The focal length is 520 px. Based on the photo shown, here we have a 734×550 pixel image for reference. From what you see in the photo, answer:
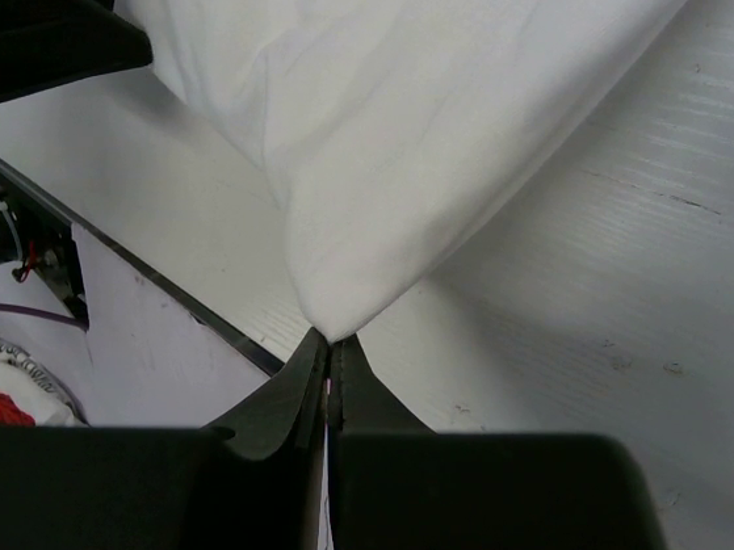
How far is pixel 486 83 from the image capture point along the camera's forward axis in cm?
14.0

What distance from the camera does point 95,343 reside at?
1.595 feet

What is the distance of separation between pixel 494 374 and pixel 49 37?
226 mm

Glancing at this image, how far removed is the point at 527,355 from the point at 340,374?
0.104 m

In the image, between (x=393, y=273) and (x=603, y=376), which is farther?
(x=603, y=376)

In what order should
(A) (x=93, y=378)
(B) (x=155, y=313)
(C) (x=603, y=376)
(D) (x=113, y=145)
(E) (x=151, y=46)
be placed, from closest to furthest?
(C) (x=603, y=376)
(E) (x=151, y=46)
(D) (x=113, y=145)
(B) (x=155, y=313)
(A) (x=93, y=378)

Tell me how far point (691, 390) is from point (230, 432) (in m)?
0.144

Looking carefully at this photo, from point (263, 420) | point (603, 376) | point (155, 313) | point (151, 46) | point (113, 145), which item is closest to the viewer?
point (263, 420)

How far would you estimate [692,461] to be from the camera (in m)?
0.162

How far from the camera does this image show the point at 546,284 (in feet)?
0.566

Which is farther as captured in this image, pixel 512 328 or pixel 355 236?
pixel 512 328

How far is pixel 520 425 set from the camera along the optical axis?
200 millimetres

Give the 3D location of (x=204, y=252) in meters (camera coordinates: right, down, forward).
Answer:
(-0.097, -0.013, 0.304)

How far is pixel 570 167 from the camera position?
0.506 feet

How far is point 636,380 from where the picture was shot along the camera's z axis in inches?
6.48

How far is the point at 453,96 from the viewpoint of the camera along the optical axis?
0.480 ft

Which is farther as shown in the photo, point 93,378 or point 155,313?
point 93,378

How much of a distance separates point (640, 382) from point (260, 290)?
187mm

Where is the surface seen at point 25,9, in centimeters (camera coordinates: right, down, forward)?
(-13.5, -10.5, 19.9)

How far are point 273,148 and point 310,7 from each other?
0.161 ft

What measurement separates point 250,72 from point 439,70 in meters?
0.081

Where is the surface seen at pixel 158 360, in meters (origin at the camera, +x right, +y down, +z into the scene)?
(-0.163, 0.067, 0.395)

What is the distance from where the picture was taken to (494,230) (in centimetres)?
17.8
